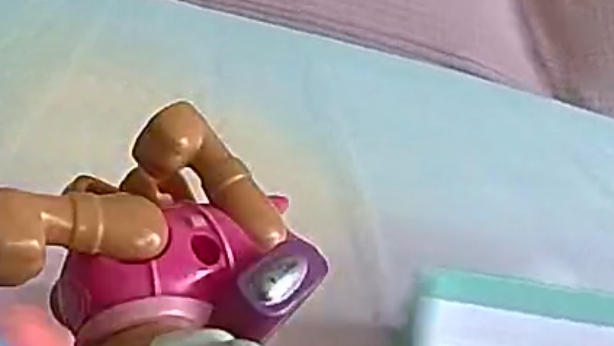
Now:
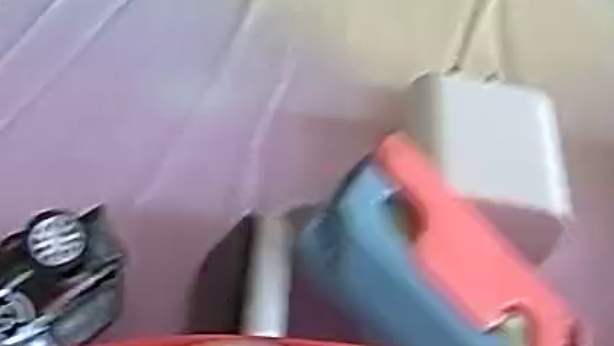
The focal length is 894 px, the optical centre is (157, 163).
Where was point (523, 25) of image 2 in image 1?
hidden
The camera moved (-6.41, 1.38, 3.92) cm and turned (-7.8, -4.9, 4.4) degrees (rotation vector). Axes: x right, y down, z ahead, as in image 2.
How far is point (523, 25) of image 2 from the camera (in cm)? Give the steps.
Same point in image 1: hidden, so can't triangulate
Depth ≈ 27.6 cm
